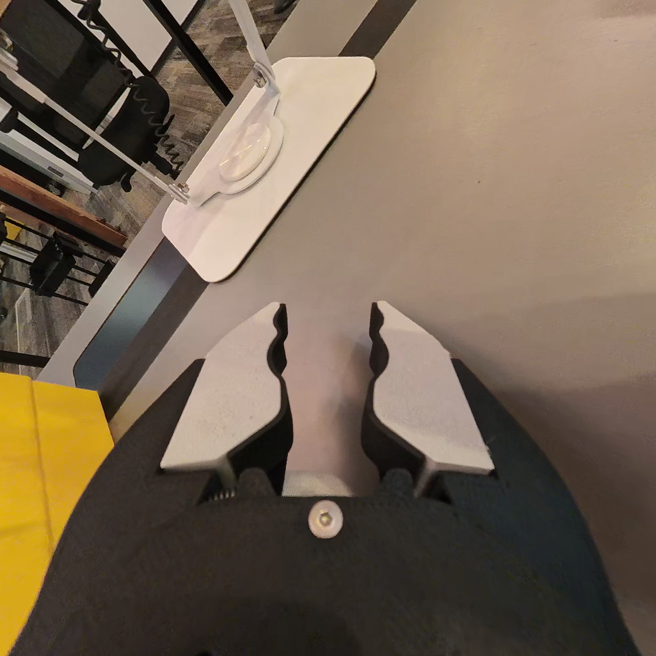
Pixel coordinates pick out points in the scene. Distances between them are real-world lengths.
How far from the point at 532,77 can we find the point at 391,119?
0.08 metres

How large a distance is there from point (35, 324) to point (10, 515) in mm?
3522

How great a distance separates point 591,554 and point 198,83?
3485mm

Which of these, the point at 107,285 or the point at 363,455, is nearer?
the point at 363,455

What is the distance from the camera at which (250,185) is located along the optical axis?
24.4 centimetres

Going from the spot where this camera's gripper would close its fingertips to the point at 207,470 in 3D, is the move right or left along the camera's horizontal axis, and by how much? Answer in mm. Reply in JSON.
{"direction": "left", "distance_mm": 27}

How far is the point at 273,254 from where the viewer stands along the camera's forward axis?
213 mm

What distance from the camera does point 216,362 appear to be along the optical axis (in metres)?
0.09

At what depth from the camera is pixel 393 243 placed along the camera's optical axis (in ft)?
0.54

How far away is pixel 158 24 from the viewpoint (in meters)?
2.92

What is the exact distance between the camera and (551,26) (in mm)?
158

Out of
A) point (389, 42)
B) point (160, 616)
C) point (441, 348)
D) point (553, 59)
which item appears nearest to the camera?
point (160, 616)

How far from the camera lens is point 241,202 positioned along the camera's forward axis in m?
0.25

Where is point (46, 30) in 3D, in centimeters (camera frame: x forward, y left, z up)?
(113.0, 115.7, 122.1)

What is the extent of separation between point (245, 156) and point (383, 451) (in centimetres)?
27.9

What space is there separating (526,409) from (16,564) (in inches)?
9.58

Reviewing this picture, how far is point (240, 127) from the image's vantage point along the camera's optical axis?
0.29 m

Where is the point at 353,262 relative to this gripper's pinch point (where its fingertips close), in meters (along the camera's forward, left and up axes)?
(0.033, -0.016, 0.031)

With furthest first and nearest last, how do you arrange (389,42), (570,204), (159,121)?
(159,121), (389,42), (570,204)

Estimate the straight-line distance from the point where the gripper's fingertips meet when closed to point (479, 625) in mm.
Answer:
118

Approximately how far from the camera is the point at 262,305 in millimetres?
203

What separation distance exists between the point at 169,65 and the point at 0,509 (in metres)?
4.43

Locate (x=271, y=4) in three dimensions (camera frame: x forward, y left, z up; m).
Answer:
(2.212, 0.452, 2.599)

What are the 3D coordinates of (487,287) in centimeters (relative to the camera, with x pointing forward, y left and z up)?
(13.3, -7.7, 1.9)

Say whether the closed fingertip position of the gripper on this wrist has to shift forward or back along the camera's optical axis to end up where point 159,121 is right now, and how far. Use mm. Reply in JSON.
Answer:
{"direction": "forward", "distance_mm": 972}

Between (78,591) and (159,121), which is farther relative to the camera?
(159,121)
